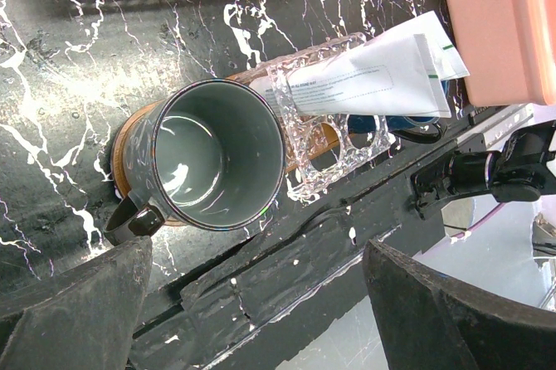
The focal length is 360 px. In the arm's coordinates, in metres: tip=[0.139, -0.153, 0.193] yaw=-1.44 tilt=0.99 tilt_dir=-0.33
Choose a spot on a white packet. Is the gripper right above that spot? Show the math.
White packet: pixel (378, 80)
Going straight down, the gripper lands at: (192, 230)
Offset right in the image ≈ 0.088 m
Offset up in the image ≈ 0.084 m
Image right, in the arm's axes = (cos(yaw), sin(yaw)) = (cos(-1.44), sin(-1.44)) = (0.130, -0.991)
Image up, in the arm's axes = (-sin(yaw), cos(yaw)) = (0.991, 0.130)
Move = offset right * image right + offset up * image up = 0.088 * (0.130, -0.991) + 0.084 * (0.991, 0.130) = (0.095, -0.076) m
New position = tip + move = (0.139, -0.153) + (0.095, -0.076) = (0.234, -0.229) m
Distance to move = sqrt(0.095^2 + (-0.076)^2) = 0.122 m
Lined up (within 0.02 m)? 0.122 >= 0.02, so no
